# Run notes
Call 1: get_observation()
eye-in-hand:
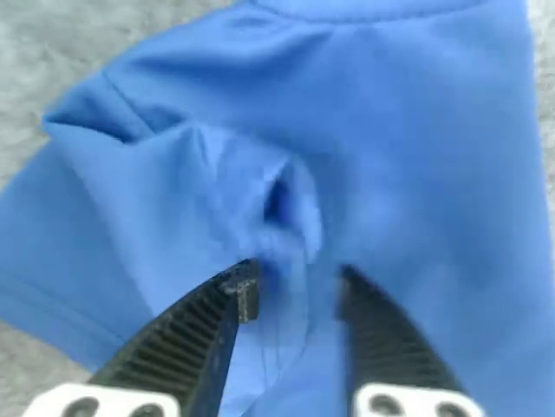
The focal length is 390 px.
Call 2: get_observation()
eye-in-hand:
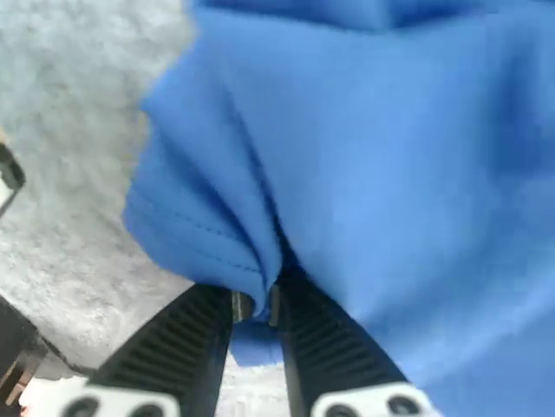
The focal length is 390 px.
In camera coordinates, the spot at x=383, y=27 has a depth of 7.2 cm.
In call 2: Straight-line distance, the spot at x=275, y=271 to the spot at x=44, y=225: 7.8 cm.
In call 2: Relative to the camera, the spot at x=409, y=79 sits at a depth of 7.8 cm.
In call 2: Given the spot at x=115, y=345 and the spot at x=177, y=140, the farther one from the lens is the spot at x=115, y=345.
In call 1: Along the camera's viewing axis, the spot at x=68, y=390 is 7.2 cm out.
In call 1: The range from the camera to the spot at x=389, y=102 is 12.0 cm.
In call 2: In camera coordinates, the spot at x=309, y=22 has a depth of 7.2 cm.
